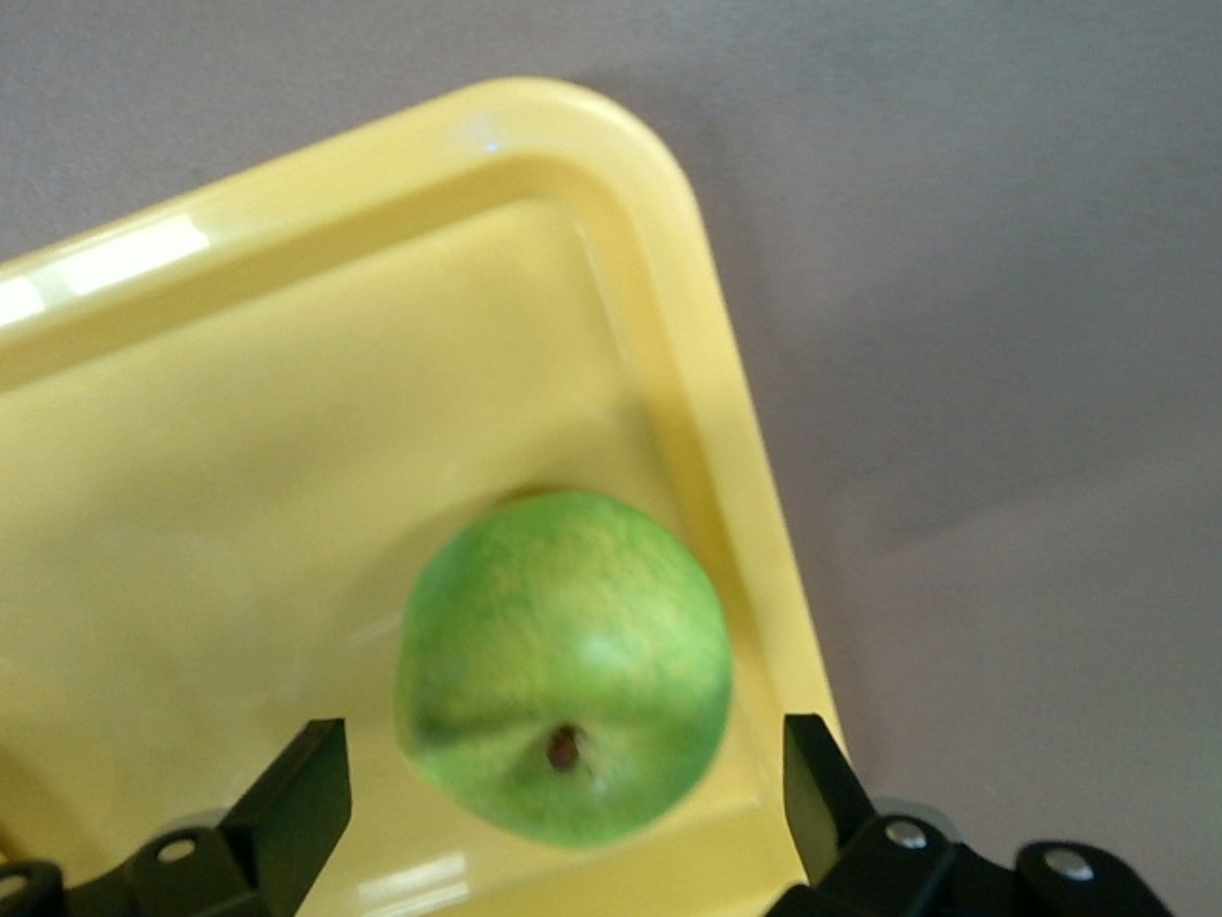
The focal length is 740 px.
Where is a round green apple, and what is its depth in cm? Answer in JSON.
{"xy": [566, 665], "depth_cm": 15.1}
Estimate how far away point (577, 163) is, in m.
0.143
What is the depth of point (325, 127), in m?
0.167
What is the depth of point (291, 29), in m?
0.160
